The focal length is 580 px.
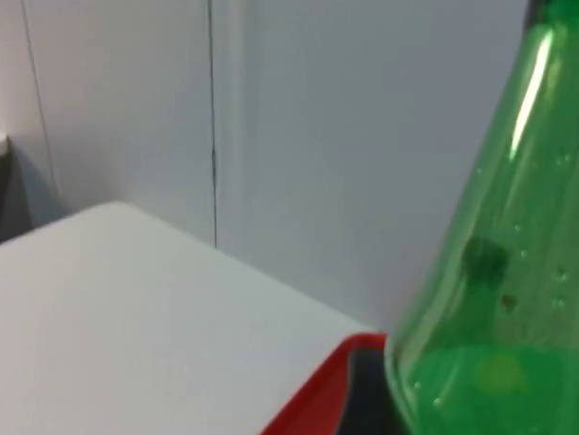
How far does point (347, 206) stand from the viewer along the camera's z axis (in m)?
0.610

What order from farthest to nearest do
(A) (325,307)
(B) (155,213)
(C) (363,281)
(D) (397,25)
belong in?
(B) (155,213), (A) (325,307), (C) (363,281), (D) (397,25)

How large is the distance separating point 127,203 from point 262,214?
0.285 m

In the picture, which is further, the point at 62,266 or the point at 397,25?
the point at 62,266

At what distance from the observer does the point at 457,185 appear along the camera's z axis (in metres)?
0.520

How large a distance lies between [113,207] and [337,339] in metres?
0.429

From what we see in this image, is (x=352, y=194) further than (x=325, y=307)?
No

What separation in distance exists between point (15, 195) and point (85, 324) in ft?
1.917

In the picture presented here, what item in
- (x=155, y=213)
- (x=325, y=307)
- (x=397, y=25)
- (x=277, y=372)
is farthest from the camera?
(x=155, y=213)

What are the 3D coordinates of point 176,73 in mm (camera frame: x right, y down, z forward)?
(-136, -173, 702)

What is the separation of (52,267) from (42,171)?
1.115 feet

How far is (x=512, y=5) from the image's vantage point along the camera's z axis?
1.450 feet

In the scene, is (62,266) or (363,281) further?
(62,266)

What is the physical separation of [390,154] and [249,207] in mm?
221

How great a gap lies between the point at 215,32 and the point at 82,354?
1.220 feet

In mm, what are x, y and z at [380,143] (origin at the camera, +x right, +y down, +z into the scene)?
(87, -71, 557)

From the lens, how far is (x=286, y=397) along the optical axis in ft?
1.841

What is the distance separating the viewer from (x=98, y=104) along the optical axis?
832 millimetres

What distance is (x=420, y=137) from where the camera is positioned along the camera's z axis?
527 mm

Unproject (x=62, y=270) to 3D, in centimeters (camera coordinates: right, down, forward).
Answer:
(-28.7, 6.7, 73.5)

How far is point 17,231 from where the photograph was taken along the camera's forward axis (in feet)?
3.857

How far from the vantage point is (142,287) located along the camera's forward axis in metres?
0.710

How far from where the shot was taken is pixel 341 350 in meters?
0.596
